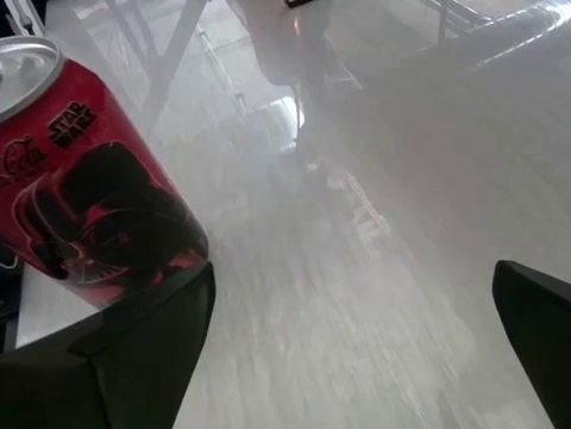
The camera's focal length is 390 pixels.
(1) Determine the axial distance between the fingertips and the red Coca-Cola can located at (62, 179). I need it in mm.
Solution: Approximately 21 mm.
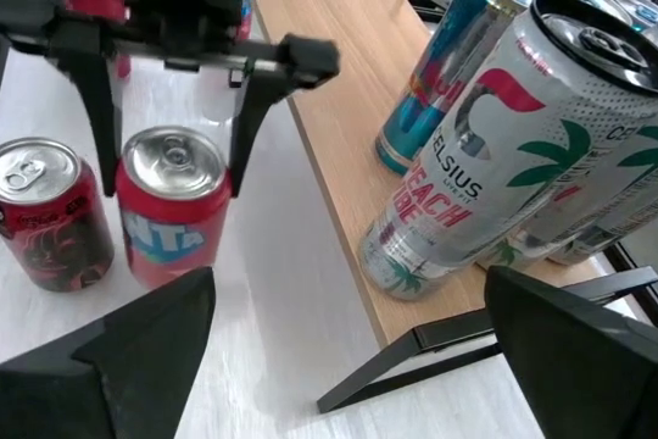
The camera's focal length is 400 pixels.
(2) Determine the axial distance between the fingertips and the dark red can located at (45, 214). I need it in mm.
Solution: Approximately 130 mm.
